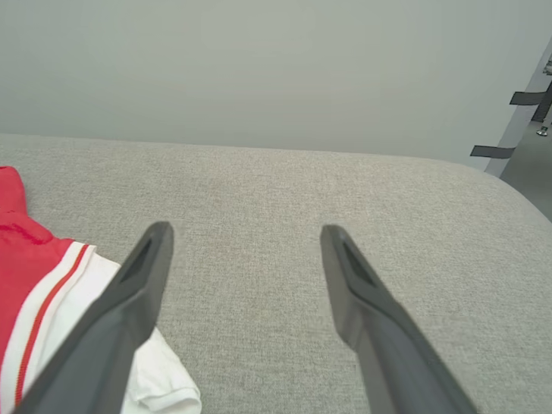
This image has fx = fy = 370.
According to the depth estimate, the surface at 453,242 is 325 mm from the camera.
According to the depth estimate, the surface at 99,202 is 304 mm from the camera.
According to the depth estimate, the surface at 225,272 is 260 mm from the camera.
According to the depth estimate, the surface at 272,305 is 244 mm from the camera.
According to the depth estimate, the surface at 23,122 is 617 mm from the camera.
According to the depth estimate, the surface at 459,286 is 284 mm from the camera.
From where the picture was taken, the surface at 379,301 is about 83 mm away.
